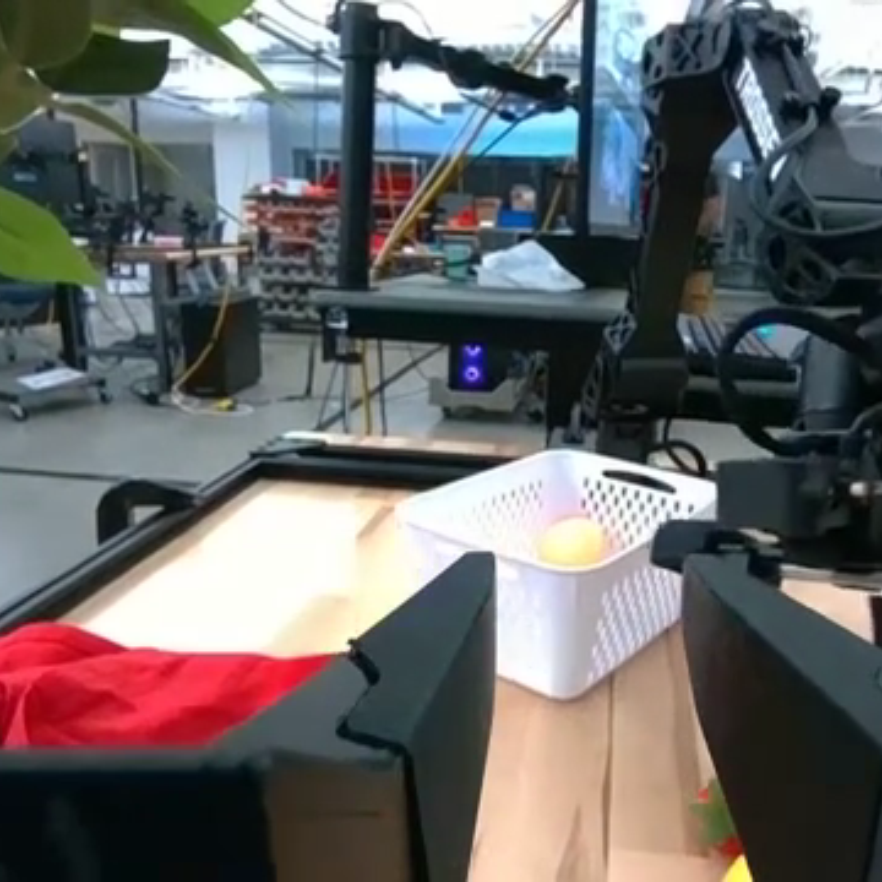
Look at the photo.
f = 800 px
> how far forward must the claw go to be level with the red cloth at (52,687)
20.0cm
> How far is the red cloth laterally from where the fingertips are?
22.2cm to the left
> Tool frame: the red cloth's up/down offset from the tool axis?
16.7cm down
